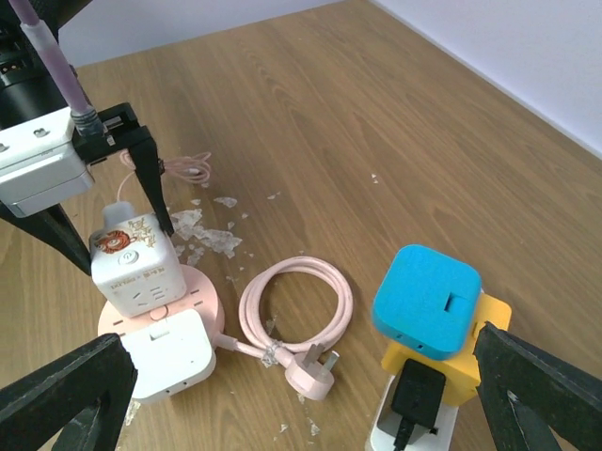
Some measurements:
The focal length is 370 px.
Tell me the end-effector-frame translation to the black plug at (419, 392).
6.8 cm right, then 11.0 cm down, then 7.8 cm forward
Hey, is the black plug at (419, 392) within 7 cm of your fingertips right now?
No
